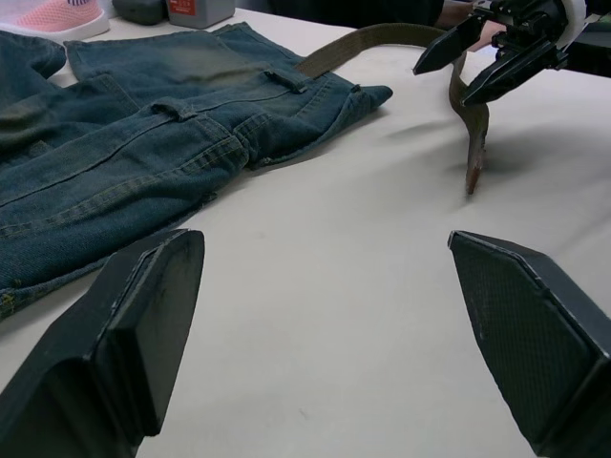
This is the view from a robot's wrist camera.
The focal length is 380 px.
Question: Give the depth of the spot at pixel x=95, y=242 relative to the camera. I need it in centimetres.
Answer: 23.2 cm, roughly.

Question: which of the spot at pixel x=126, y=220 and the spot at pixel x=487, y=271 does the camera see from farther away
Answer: The spot at pixel x=126, y=220 is further away.

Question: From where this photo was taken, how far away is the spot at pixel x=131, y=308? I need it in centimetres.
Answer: It's 6.0 cm away.

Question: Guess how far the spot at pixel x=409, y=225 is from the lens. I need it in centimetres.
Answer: I'd say 25.6 cm.

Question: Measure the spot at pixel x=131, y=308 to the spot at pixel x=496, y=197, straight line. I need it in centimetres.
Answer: I'd say 28.0 cm.

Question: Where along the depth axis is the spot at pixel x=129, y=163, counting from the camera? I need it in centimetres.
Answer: Its depth is about 27.8 cm.

